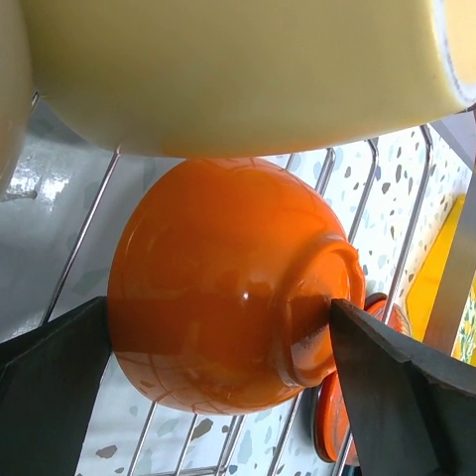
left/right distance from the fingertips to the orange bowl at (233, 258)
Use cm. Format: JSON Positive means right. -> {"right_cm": 0.6}
